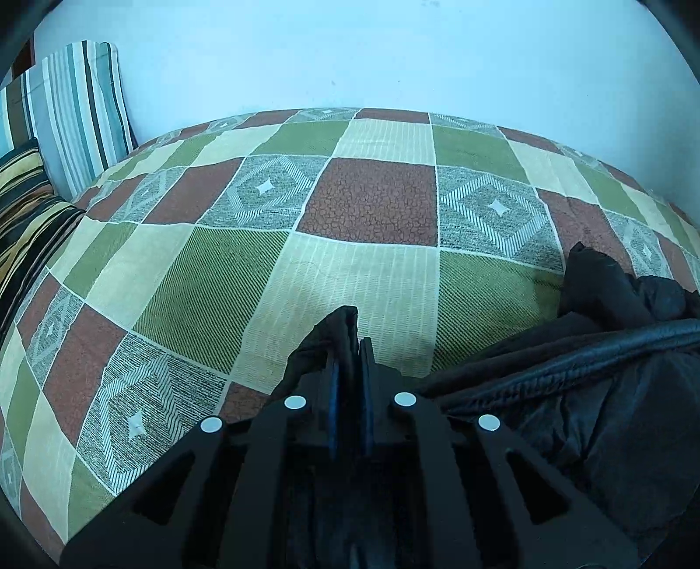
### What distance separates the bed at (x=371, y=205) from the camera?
186mm

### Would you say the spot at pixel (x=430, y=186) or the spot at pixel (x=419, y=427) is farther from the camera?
The spot at pixel (x=430, y=186)

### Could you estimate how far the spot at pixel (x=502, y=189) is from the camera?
190mm

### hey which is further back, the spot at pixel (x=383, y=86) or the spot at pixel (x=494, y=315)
The spot at pixel (x=383, y=86)

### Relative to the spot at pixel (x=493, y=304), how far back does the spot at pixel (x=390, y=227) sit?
41mm

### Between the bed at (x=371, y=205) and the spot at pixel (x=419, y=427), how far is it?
154mm

